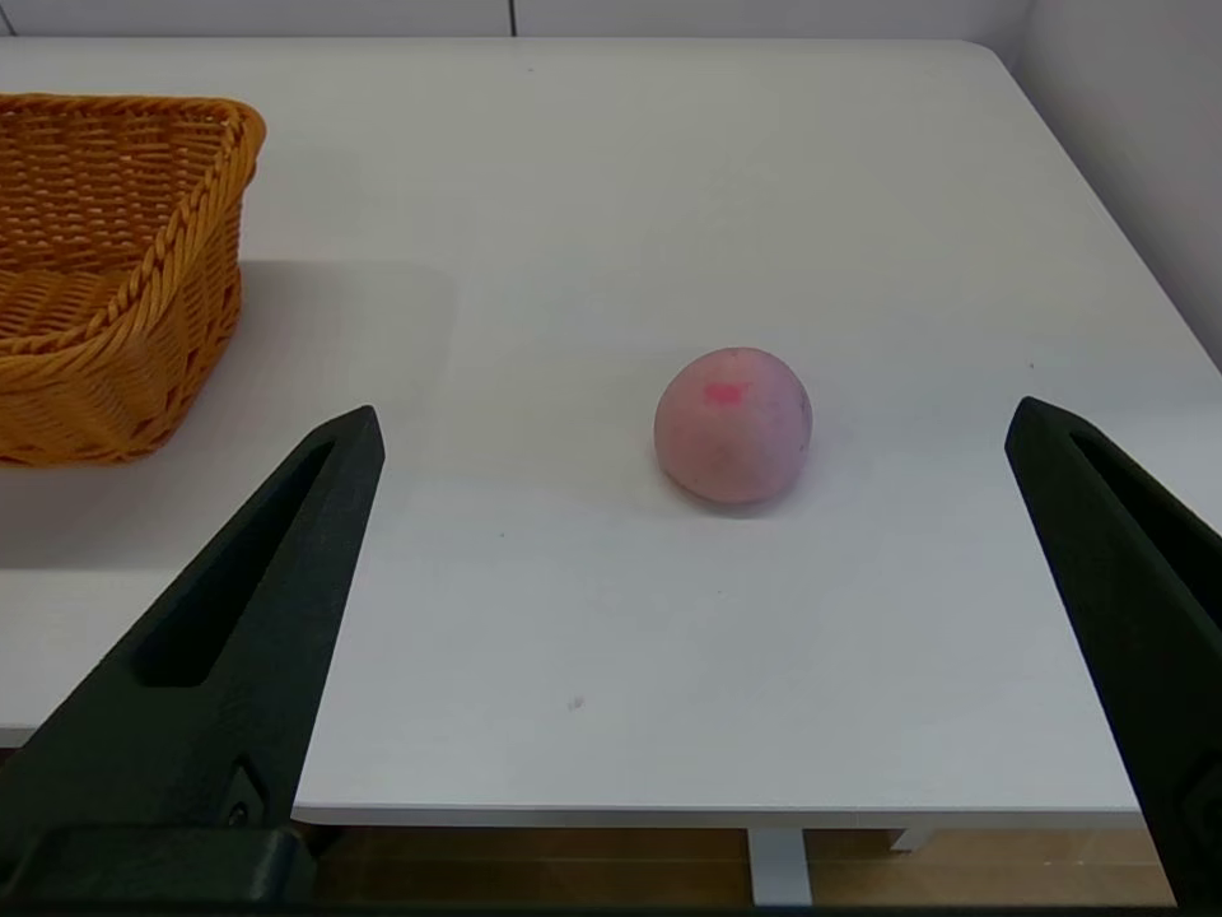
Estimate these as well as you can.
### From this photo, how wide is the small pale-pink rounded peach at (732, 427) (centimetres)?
5.7 cm

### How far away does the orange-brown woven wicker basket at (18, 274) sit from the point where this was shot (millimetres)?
402 mm

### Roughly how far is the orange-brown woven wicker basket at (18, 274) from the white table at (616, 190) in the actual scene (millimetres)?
305 mm

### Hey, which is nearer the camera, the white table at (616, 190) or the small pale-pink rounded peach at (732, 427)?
the small pale-pink rounded peach

